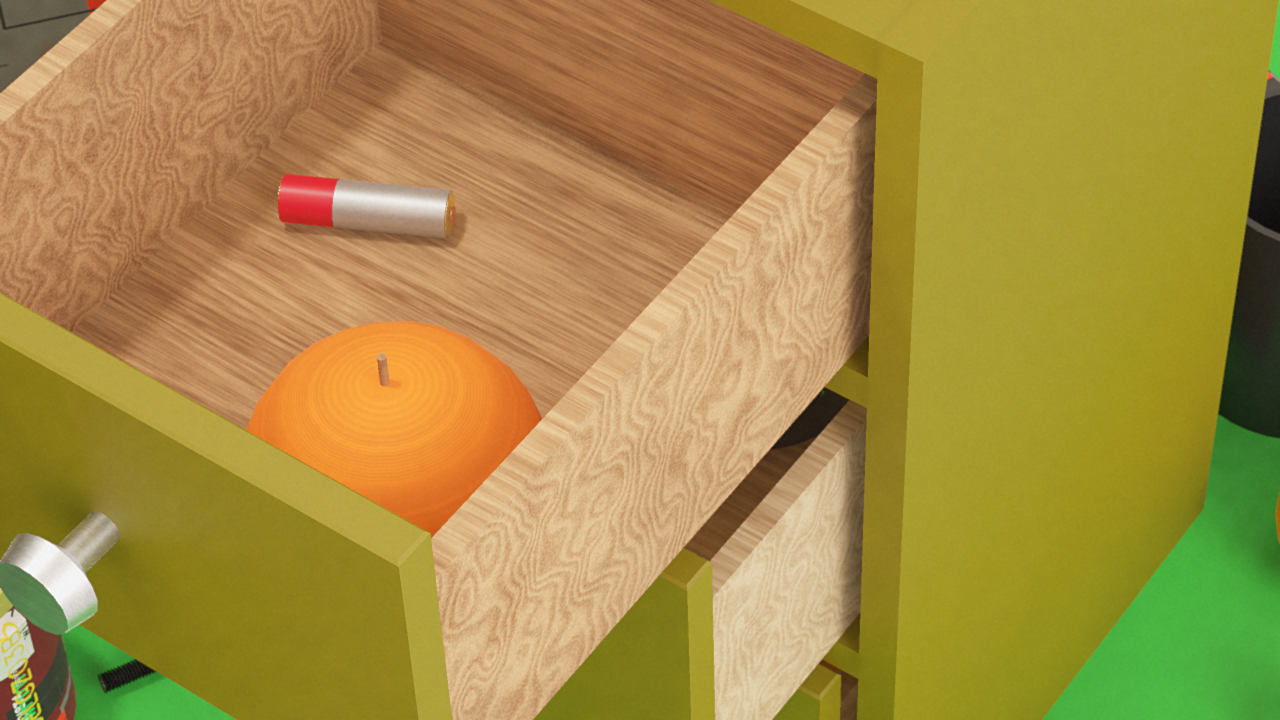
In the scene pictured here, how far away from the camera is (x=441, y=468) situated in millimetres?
899

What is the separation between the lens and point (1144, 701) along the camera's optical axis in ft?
4.166

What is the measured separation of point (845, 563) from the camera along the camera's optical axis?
1.087 meters

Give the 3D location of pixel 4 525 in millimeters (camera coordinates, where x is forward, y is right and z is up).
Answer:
(943, -168, -44)

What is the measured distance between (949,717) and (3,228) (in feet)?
1.219

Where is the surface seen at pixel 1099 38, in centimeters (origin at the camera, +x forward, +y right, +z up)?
(100.5, 12.9, 9.1)

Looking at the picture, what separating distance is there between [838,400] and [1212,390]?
17.9 centimetres

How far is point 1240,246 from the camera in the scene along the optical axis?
3.987 ft

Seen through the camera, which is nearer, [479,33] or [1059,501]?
[479,33]

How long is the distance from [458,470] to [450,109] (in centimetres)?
20.6

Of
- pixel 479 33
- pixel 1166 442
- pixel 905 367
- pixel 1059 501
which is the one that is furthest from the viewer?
pixel 1166 442

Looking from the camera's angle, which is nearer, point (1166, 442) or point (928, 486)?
point (928, 486)

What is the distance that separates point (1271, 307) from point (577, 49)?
1.191 feet

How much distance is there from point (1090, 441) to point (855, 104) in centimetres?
25.7

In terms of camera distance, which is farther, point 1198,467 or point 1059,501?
point 1198,467

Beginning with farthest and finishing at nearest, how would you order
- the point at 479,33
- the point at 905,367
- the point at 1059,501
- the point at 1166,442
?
1. the point at 1166,442
2. the point at 1059,501
3. the point at 479,33
4. the point at 905,367

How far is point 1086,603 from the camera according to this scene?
4.096ft

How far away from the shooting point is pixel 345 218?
1.038 meters

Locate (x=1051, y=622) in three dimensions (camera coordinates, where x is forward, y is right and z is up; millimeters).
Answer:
(1222, 141, -90)

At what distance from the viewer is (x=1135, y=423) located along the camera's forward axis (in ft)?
3.944

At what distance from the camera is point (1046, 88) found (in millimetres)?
986

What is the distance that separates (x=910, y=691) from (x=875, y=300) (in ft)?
0.613

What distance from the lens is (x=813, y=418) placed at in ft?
3.761
